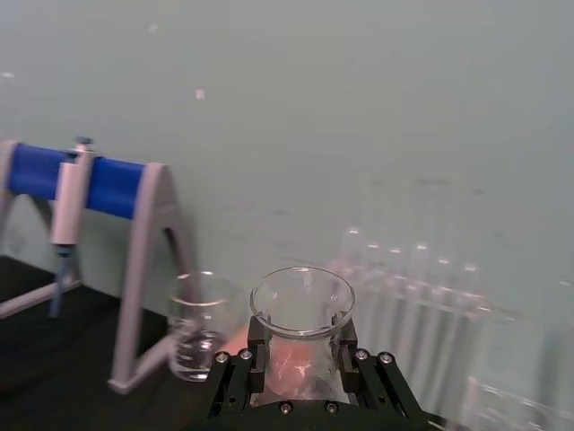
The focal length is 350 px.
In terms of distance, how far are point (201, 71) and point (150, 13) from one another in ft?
0.370

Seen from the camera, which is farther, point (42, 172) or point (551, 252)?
point (42, 172)

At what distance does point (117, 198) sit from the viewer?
1.437 feet

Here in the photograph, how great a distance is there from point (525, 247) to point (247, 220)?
0.325 meters

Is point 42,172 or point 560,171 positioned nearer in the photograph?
point 560,171

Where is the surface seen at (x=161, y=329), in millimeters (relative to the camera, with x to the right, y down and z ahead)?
(-195, 180, 557)

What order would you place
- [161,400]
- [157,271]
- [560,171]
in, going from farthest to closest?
[157,271]
[161,400]
[560,171]

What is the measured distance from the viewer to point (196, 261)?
54.3cm

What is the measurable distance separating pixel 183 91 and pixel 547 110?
1.376 feet

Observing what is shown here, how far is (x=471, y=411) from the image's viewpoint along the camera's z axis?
37.8 cm

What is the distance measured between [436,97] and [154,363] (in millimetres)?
467

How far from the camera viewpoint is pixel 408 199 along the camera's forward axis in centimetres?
39.0

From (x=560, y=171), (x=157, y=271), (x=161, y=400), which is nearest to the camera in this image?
(x=560, y=171)

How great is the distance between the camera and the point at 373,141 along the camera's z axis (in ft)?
1.287

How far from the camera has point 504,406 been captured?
0.376 meters

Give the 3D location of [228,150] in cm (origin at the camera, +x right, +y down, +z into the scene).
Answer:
(-7.6, -8.7, 47.5)

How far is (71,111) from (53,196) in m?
0.183

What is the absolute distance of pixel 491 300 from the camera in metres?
0.378

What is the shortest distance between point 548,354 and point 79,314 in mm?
646

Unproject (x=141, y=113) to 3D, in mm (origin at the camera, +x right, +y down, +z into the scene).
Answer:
(-213, -152, 522)

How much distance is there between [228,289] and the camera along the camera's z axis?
488mm

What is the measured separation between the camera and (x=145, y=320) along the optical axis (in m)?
0.578
